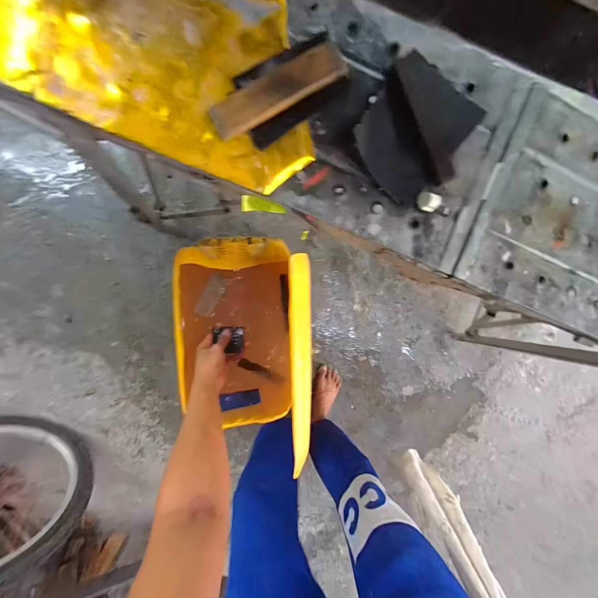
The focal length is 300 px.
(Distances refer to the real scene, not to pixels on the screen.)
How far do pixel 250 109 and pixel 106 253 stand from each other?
35.99 inches

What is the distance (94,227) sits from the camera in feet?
3.257

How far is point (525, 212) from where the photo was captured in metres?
0.374

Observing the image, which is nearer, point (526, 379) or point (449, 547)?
point (449, 547)

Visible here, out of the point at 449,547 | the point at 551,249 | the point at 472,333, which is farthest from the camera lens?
the point at 472,333

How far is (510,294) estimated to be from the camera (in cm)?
38.6

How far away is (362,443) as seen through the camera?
114.6 centimetres

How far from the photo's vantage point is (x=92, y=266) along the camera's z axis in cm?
100.8

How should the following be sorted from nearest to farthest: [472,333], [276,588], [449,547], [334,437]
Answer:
[276,588] → [449,547] → [334,437] → [472,333]

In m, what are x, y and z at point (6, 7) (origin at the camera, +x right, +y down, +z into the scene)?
(-0.291, -0.290, 0.295)

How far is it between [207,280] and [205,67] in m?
0.383

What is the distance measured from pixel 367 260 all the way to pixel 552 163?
2.392ft

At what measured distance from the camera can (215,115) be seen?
1.054 feet

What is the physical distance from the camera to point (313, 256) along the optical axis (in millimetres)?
1077

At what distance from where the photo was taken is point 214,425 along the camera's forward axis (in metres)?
0.458

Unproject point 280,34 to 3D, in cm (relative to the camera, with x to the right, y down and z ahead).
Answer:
(-1.9, -28.3, 31.8)

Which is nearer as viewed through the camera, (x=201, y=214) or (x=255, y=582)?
(x=255, y=582)

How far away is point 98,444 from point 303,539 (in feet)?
2.889

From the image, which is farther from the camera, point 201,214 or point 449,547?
point 201,214

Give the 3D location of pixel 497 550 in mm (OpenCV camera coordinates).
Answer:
(848, 1077, 1272)

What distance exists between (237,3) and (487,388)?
1.391 metres

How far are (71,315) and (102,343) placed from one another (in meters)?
0.143

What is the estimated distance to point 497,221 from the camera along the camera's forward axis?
1.219 feet
